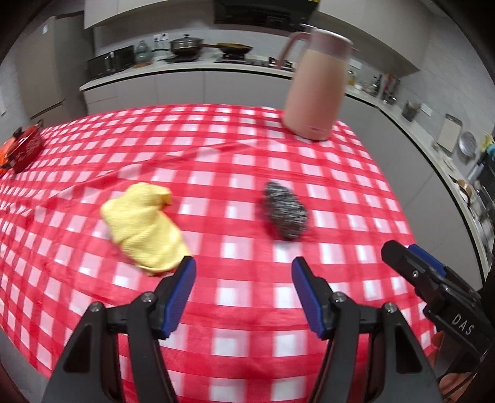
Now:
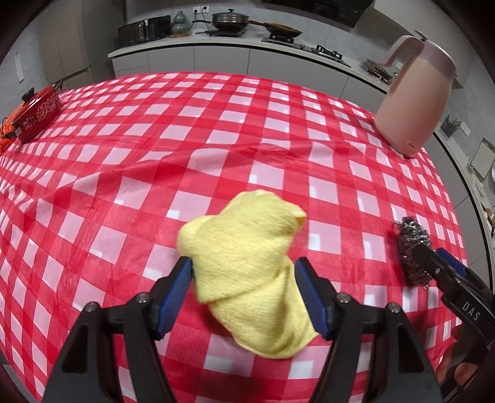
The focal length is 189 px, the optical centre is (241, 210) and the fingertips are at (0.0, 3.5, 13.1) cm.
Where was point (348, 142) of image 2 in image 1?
[238, 141]
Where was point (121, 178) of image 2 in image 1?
[84, 187]
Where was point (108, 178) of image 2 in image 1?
[77, 188]
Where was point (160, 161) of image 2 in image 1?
[106, 175]
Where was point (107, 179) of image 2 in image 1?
[77, 189]
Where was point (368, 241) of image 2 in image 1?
[234, 207]
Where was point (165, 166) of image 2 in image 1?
[108, 178]
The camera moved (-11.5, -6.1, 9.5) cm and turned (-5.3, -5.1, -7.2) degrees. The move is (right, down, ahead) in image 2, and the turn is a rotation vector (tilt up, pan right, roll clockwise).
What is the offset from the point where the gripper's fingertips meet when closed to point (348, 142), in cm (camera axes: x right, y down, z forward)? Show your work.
In image 1: (238, 141)
Lens distortion: too large to triangulate
Estimated depth ≈ 23.1 cm
Right of the camera ≈ 15.6 cm
Down from the camera ≈ -10.0 cm
From the fingertips = (right, down, depth) - fingertips = (15.6, -10.0, 23.1) - (0.0, 3.5, 13.1) = (15.6, -13.5, 10.0) cm
Between the fingers? no
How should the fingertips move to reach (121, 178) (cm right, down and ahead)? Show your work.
In image 1: (84, 187)
Lens distortion: too large to triangulate
Estimated depth ≈ 16.0 cm
Right of the camera ≈ -12.1 cm
Down from the camera ≈ -3.2 cm
From the fingertips = (right, down, depth) - fingertips = (-12.1, -3.2, 16.0) - (0.0, 3.5, 13.1) = (-12.1, -6.7, 2.9) cm
Between the fingers? no
